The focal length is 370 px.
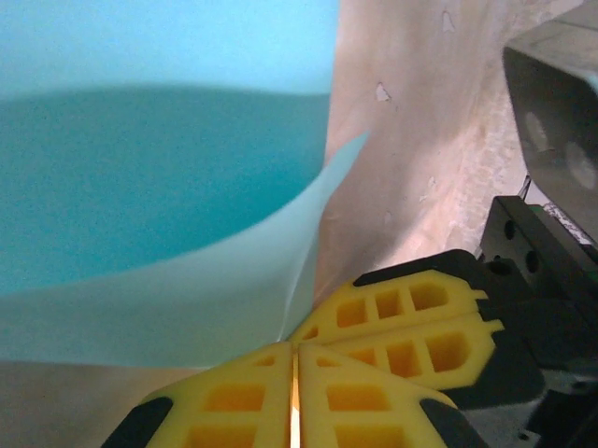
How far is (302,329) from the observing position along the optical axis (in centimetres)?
11.8

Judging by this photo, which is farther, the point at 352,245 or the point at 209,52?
the point at 352,245

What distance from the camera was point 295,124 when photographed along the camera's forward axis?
0.290 feet

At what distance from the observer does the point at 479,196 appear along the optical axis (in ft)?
0.972

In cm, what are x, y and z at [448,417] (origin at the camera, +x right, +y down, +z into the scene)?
(2.5, 3.1, 5.9)

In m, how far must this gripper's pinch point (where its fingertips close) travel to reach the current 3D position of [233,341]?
0.017

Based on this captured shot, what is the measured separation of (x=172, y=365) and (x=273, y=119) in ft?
0.194

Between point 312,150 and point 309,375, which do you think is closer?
point 309,375

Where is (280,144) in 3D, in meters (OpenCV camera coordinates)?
(-0.003, -0.019, 0.086)

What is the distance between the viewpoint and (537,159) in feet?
0.308

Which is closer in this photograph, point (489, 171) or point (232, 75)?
point (232, 75)

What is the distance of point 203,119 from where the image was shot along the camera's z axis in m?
0.068

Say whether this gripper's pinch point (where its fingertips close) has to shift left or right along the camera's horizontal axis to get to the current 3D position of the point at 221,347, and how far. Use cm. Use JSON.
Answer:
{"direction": "left", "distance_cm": 1.9}

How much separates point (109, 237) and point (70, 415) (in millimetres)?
34

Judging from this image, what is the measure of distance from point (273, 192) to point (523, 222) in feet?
0.277

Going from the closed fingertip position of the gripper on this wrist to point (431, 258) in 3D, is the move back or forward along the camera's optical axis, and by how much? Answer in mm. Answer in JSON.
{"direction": "forward", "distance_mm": 24}

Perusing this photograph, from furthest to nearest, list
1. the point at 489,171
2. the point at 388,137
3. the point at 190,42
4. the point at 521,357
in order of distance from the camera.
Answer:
the point at 489,171
the point at 388,137
the point at 521,357
the point at 190,42

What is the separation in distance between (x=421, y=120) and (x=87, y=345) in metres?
0.140

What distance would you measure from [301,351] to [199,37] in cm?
6.7

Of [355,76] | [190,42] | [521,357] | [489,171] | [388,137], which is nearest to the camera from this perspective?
[190,42]

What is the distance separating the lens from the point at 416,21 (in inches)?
4.75

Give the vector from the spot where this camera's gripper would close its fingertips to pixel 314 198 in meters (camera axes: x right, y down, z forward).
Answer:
(0.005, -0.042, 0.011)

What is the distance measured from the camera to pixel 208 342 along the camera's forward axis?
88mm

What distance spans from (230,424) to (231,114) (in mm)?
56

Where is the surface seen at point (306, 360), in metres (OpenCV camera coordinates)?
(0.003, 0.029, 0.079)

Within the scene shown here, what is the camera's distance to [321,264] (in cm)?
12.2

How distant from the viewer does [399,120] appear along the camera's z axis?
134mm
